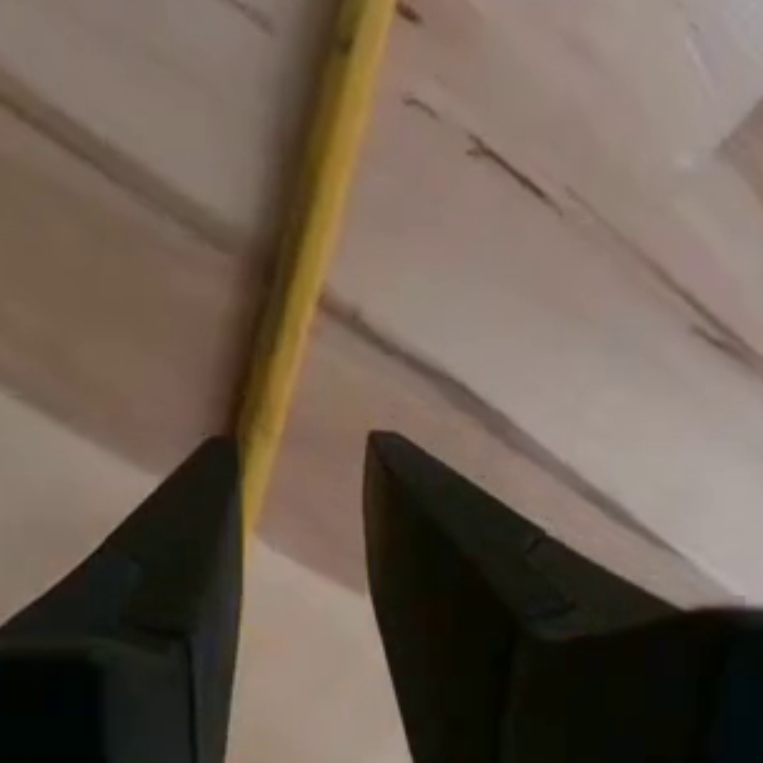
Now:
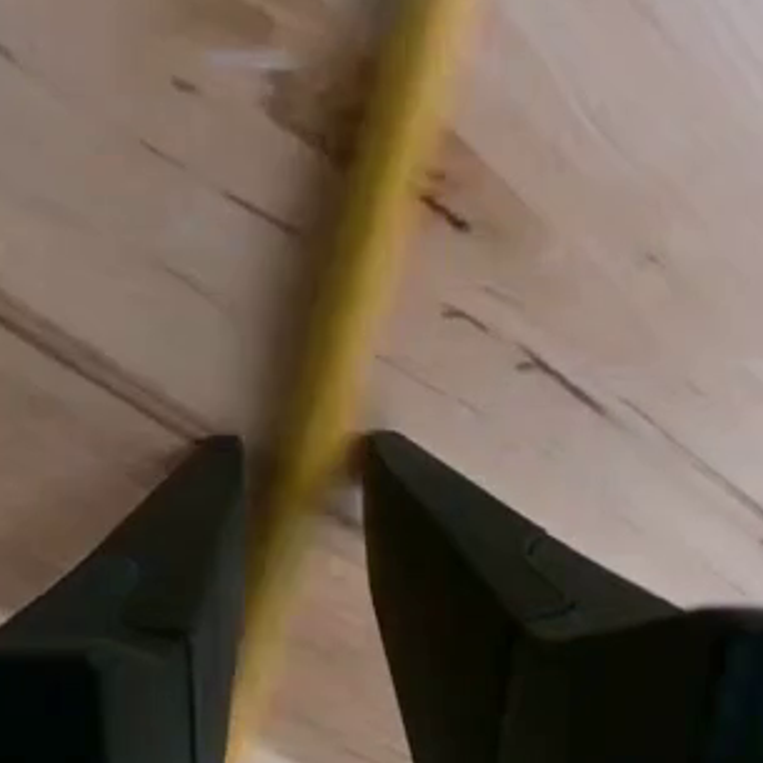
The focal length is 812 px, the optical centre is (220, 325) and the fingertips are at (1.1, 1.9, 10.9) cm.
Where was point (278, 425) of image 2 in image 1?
[279, 232]
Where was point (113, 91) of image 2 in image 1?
out of view
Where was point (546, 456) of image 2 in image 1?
[501, 242]
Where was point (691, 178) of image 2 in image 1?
out of view
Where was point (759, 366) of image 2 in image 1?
[676, 156]
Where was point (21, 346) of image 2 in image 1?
[37, 137]
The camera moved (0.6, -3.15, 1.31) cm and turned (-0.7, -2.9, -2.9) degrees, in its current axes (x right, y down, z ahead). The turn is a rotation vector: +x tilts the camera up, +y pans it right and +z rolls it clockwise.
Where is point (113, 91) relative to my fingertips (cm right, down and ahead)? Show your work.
Same point in image 1: out of view, so can't triangulate
Depth ≈ 9.0 cm
Right of the camera = (x - centre x) × depth / focal length = (113 - 220) × 9.0 / 812 = -1.2 cm
Down from the camera = (y - centre y) × depth / focal length = (91 - 325) × 9.0 / 812 = -2.6 cm
Offset = (right, down, depth) - fingertips = (-1.2, -2.6, 9.0) - (1.1, 1.9, 10.9) = (-2.3, -4.5, -1.9) cm
Between the fingers? no
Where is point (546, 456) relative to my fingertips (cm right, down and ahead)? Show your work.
Same point in image 1: (501, 242)
Lens distortion: small
Corrected for the turn = (501, 242) rotated by (0.7, 2.9, 2.9) degrees = (552, 246)
Shift in y = 246 - 456 = -210 px
Pixels from centre = 246 - 325 = -79 px
Depth = (focal length × move down - pixels from centre × move ahead) / shift = (812 × (-3.15) - (-79) × 1.31) / (-210) = (-2557.8 - (-103.49)) / (-210) = -2454.31 / (-210) = 11.7 cm
Right of the camera = (x - centre x) × depth / focal length = (546 - 220) × 11.7 / 812 = 4.7 cm
Down from the camera = (y - centre y) × depth / focal length = (456 - 325) × 11.7 / 812 = 1.9 cm
Offset = (right, down, depth) - fingertips = (4.7, 1.9, 11.7) - (1.1, 1.9, 10.9) = (3.6, 0.0, 0.8) cm
Between the fingers? maybe
